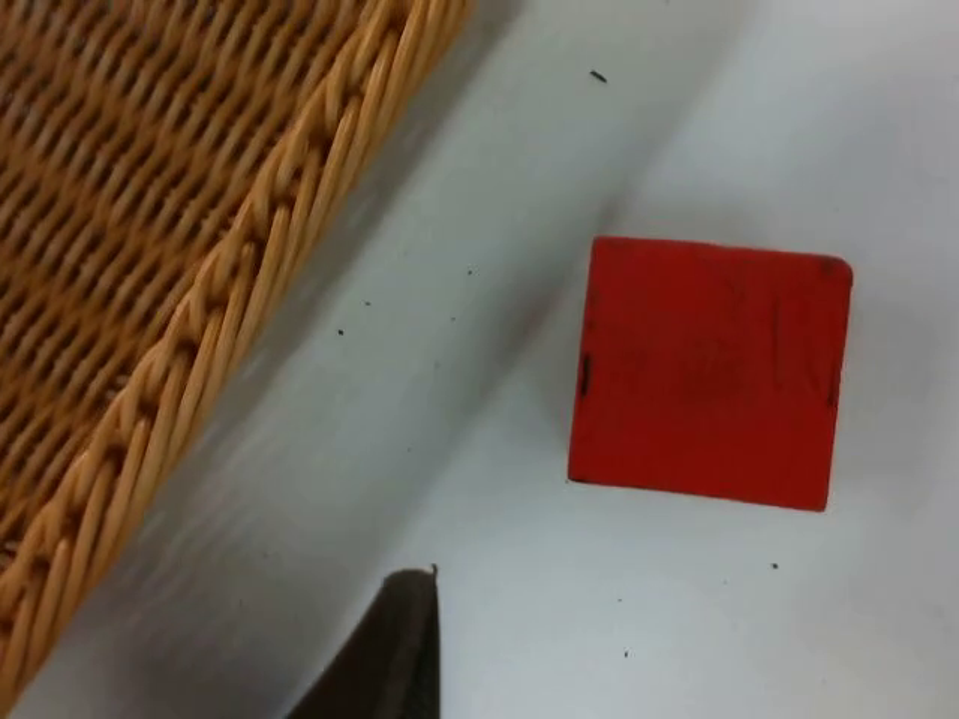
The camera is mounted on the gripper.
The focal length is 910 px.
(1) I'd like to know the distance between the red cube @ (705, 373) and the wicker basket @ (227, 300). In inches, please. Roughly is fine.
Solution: 4 inches
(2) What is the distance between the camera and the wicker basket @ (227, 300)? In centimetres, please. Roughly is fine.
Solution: 17 centimetres
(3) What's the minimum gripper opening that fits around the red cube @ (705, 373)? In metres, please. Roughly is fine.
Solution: 0.05 metres
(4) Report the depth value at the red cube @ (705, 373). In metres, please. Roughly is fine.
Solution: 0.17 metres
